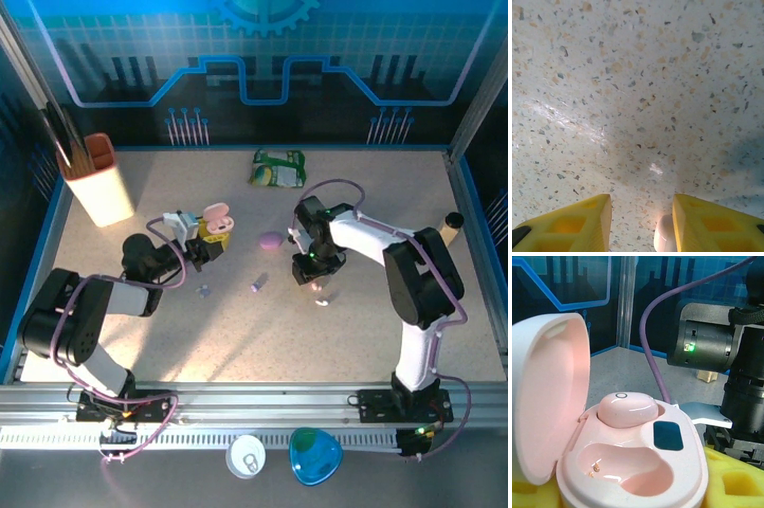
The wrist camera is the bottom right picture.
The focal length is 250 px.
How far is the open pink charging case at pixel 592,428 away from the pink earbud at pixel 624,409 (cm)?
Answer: 1.2 centimetres
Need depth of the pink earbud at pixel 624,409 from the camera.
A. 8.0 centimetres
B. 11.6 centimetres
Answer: A. 8.0 centimetres
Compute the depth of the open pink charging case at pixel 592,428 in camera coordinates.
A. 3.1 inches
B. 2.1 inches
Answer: A. 3.1 inches
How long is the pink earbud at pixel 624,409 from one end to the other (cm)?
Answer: 2.1 centimetres
